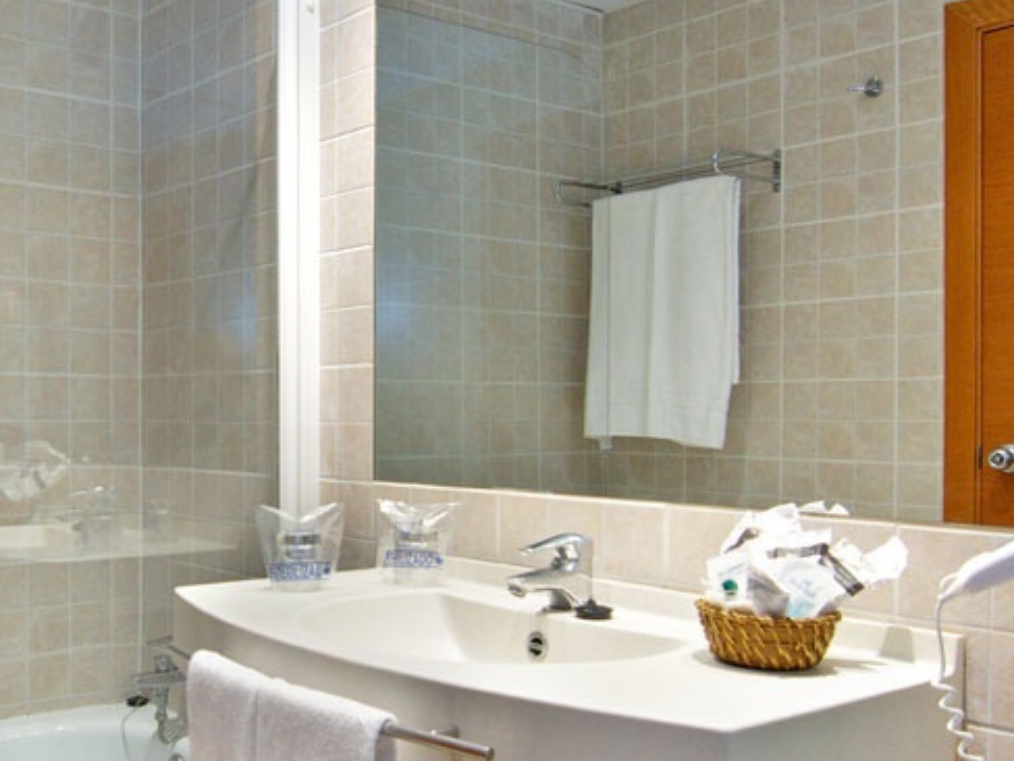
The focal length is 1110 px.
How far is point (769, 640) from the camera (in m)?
1.18
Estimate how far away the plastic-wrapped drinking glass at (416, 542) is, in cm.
179.8
